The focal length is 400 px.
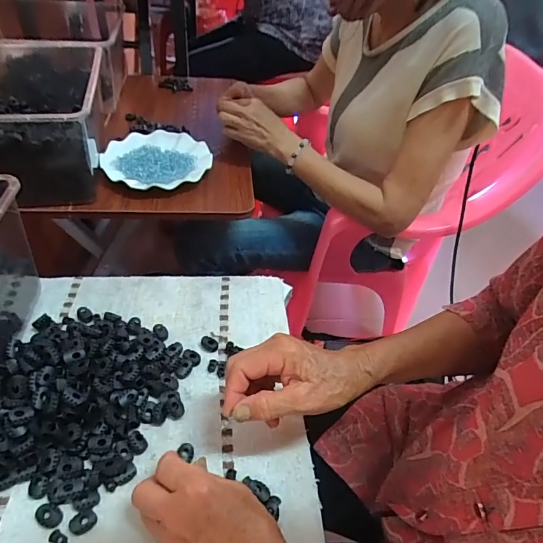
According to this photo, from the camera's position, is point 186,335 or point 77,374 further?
point 186,335

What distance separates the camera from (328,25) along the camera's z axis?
116.3 cm

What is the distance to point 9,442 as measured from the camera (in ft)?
1.16

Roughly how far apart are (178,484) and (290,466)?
0.13 meters

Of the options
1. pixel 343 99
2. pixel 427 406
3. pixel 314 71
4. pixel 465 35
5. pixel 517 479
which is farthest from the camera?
pixel 314 71

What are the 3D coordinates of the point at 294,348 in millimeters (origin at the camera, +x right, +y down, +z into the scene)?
(19, 67, 340)

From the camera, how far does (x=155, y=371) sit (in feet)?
1.41

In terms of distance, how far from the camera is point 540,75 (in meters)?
0.79

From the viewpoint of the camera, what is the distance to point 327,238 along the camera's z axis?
2.401ft

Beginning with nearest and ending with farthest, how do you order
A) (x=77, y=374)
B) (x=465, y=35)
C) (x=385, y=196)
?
(x=77, y=374) → (x=465, y=35) → (x=385, y=196)

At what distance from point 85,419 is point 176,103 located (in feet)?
2.54

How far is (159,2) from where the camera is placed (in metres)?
1.46

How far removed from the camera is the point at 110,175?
2.128ft

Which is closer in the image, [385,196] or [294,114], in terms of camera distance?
[385,196]

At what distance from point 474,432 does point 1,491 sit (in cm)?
40.4

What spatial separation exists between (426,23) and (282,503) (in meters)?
0.67

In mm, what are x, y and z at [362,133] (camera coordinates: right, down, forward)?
(153, -232, 711)

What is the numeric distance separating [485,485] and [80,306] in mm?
462

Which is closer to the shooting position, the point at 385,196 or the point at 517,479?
the point at 517,479

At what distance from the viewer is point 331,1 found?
0.64m

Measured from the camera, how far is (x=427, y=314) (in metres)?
1.52

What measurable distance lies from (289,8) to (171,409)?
1.12 meters

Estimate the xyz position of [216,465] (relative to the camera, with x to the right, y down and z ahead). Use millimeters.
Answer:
(-54, 191, 377)
